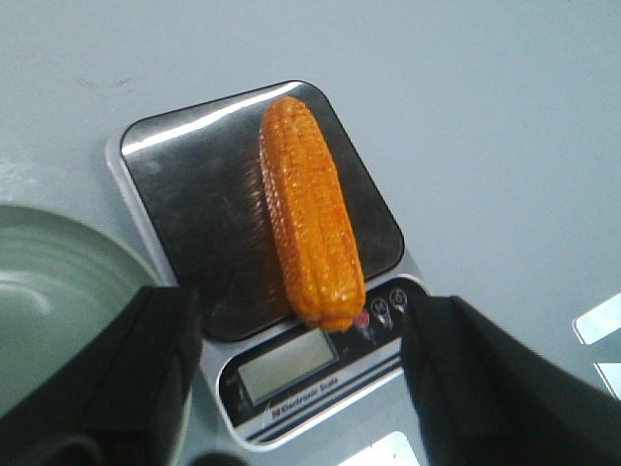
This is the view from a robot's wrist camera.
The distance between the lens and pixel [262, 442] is 0.253 m.
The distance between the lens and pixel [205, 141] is 0.282 m.
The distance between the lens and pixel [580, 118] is 0.433 m.
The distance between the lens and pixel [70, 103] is 0.306 m.
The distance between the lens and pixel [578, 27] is 0.476 m.
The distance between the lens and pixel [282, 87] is 0.309 m.
